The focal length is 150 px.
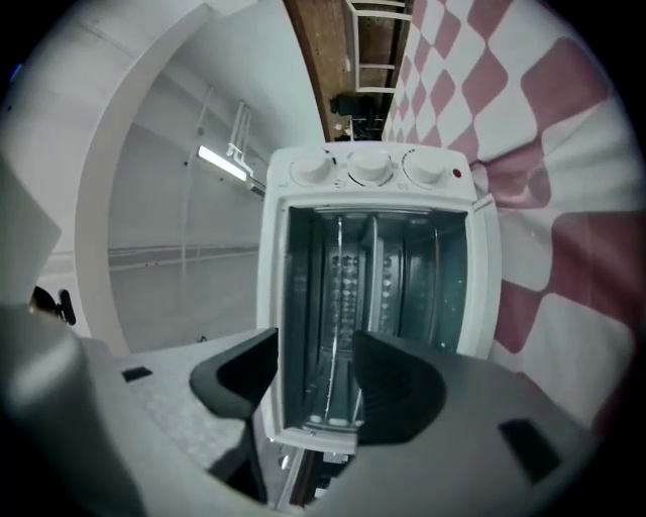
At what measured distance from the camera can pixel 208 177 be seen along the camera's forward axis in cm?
226.3

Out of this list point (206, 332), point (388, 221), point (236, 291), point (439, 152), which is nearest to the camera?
point (439, 152)

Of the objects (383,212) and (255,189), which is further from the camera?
(255,189)

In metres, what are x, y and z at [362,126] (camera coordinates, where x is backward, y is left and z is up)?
(-2.493, -0.993, 2.771)

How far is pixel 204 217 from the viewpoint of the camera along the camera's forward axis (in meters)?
2.352

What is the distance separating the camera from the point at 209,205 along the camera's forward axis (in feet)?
7.943

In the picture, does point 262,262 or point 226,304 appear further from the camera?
point 226,304

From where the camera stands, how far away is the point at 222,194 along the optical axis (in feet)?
8.847

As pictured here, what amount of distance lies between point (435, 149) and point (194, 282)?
3137 mm

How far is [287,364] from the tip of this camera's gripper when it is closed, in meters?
0.111

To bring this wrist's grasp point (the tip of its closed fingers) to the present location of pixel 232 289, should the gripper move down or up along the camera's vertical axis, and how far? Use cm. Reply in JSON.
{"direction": "down", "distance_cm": 64.7}

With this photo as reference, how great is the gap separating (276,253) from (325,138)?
423.8 centimetres

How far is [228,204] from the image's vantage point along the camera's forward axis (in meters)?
2.916

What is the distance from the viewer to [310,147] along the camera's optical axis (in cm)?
14.4

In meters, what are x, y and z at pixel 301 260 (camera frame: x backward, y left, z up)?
(-0.200, 0.019, -0.001)

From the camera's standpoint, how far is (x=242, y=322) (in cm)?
355.0

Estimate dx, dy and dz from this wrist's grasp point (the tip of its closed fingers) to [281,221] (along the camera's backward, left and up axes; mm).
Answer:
(-58, 31, 95)

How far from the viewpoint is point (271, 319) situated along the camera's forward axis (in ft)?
0.509

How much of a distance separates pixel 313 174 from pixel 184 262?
7.626ft

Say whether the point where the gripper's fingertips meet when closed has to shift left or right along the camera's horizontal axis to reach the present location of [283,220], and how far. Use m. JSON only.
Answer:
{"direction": "left", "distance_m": 0.029}

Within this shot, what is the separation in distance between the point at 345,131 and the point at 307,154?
3.905m

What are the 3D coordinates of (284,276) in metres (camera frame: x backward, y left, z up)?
(-0.166, 0.035, -0.019)

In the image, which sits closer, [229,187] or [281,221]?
[281,221]

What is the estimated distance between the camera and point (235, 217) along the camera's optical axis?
3197 mm

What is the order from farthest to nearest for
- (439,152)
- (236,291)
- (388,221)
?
(236,291) → (388,221) → (439,152)

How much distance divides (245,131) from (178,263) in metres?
2.629

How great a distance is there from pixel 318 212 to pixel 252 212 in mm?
4165
